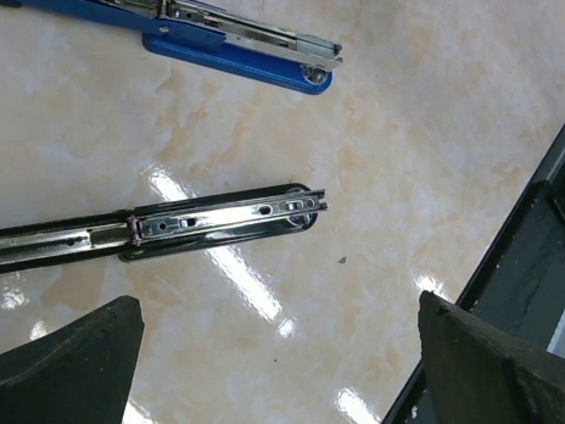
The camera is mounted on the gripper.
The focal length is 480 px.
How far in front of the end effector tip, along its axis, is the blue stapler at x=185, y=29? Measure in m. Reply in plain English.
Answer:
Moving straight along its axis, the tool tip reaches the level of the blue stapler at x=185, y=29 after 0.217 metres.
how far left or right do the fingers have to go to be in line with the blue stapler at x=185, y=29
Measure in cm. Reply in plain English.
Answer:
In the left-right direction, the blue stapler at x=185, y=29 is displaced from the claw by 5.9 centimetres to the left.
